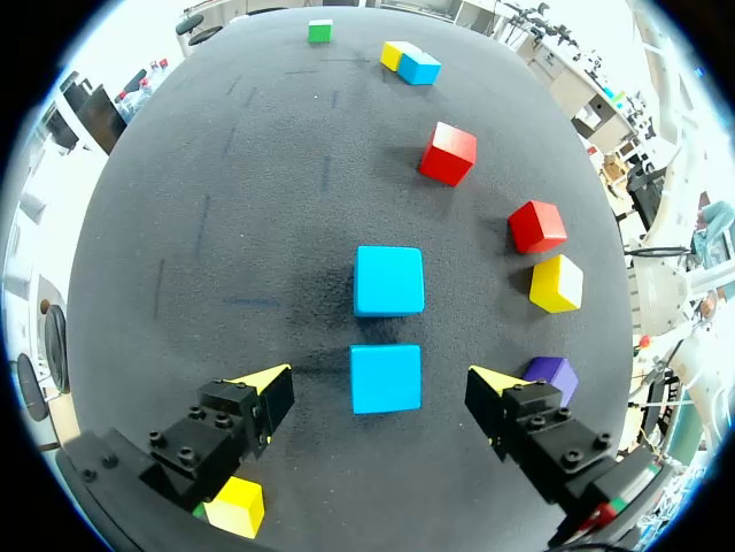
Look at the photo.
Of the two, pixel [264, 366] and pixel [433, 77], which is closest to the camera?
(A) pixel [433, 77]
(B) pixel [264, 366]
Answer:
B
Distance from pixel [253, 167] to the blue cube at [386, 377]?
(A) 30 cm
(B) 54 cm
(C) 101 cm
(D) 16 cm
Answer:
D
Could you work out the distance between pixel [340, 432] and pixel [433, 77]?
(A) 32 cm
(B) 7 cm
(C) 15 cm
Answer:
A
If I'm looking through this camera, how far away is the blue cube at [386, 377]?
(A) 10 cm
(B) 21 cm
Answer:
A
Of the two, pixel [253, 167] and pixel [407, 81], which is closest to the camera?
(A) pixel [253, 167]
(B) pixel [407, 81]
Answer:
A
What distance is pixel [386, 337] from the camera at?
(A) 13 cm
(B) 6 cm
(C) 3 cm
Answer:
A
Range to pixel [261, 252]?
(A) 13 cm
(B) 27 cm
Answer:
A
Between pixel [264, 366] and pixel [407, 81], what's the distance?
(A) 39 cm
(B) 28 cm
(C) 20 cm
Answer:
B
